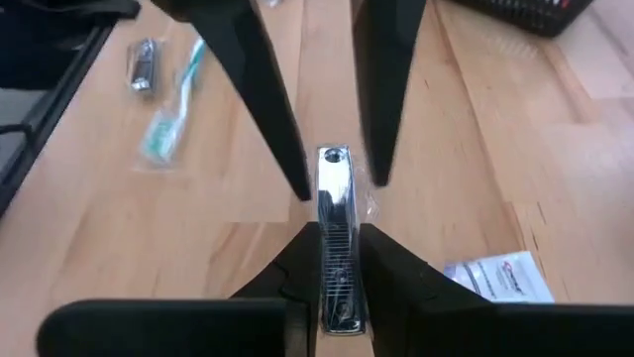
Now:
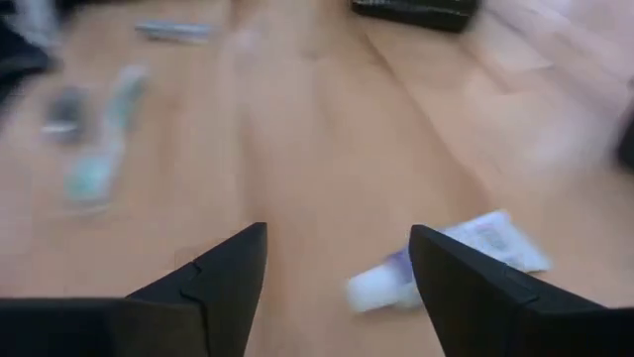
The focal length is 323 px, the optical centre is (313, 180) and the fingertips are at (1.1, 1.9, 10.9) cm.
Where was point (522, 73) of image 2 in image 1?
[602, 101]
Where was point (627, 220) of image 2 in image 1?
out of view
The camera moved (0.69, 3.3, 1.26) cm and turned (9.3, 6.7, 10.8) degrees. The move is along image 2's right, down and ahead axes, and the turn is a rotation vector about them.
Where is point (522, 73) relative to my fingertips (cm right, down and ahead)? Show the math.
Same point in image 1: (602, 101)
Lens distortion: small
With the camera's turn undone = (602, 101) rotated by (-9.3, -6.7, -10.8) degrees = (520, 116)
Shift in y = 116 − 73 = 43 px
Pixels from centre = 116 − 180 = -64 px
Depth = (focal length × move down − pixels from centre × move ahead) ÷ shift = (323 × 3.3 − (-64) × 1.26) ÷ 43 = (1065.9 − (-80.64)) ÷ 43 = 1146.54 ÷ 43 = 26.7 cm
Right of the camera ≈ 17.5 cm
Down from the camera ≈ -8.9 cm
Offset = (right, down, depth) − fingertips = (17.5, -8.9, 26.7) − (1.1, 1.9, 10.9) = (16.4, -10.8, 15.8) cm
If I closed now, would that point be between the fingertips? no
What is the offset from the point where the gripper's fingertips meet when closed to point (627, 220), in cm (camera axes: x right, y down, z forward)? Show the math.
Same point in image 1: out of view, so can't triangulate
Depth by eye ≈ 17.2 cm
Right of the camera ≈ 16.9 cm
Down from the camera ≈ 2.2 cm
Offset = (right, down, depth) − fingertips = (16.9, 2.2, 17.2) − (1.1, 1.9, 10.9) = (15.8, 0.3, 6.3) cm
If I closed now, would that point be between the fingertips? no
